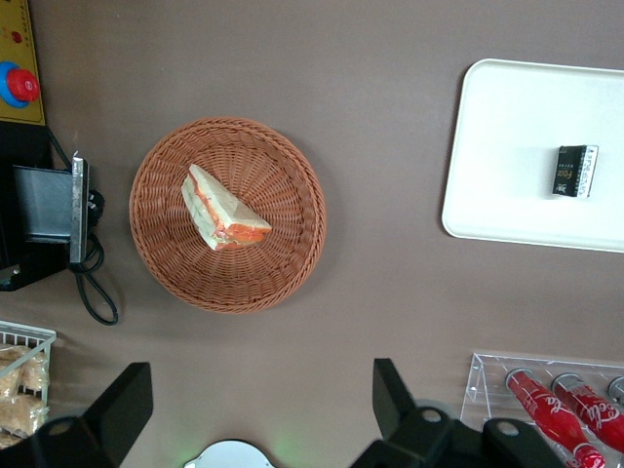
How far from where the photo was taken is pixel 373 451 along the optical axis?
83 mm

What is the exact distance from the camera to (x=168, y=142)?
543 millimetres

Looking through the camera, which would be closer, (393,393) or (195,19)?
(393,393)

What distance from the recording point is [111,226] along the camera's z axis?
24.61 inches

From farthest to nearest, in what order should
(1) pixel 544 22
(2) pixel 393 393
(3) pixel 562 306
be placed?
(3) pixel 562 306 > (1) pixel 544 22 > (2) pixel 393 393

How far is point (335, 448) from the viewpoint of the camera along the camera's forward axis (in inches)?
27.85

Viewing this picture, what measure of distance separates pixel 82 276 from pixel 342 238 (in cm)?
45.0

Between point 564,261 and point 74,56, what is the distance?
835mm

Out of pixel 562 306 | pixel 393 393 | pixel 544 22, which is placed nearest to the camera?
pixel 393 393

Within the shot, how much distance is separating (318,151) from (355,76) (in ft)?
0.40

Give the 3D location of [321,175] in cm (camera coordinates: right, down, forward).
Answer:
(1.0, -10.1, 59.7)

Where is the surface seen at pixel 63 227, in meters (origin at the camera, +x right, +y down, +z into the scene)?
(-0.377, -0.017, 0.564)

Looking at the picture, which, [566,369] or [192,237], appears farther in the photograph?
[566,369]

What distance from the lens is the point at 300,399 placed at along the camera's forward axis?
687 mm

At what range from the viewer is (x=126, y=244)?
2.070 ft

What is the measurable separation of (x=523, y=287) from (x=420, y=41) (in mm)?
424

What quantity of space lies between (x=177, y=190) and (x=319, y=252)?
9.67 inches

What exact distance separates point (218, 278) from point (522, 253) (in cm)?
49.9

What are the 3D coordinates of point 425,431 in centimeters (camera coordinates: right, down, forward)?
(2.9, 5.0, 9.8)

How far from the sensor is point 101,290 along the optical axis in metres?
0.64

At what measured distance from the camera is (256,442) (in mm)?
709

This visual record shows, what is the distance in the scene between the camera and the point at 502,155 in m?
0.58
